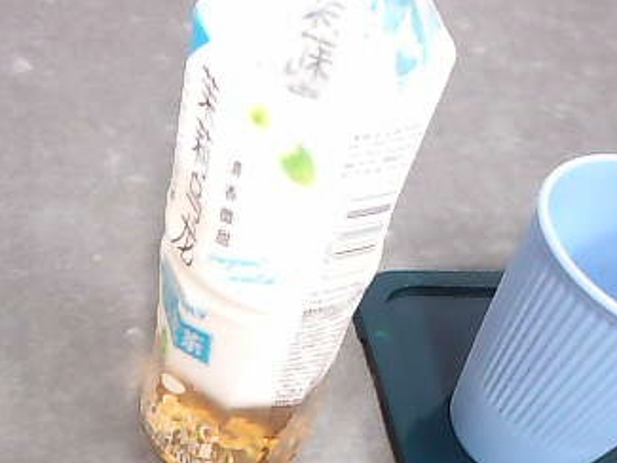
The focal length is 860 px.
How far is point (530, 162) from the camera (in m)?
0.470
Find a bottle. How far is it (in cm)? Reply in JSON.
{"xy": [323, 52], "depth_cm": 18.8}
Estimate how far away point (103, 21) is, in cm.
47.2
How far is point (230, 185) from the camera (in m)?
0.215
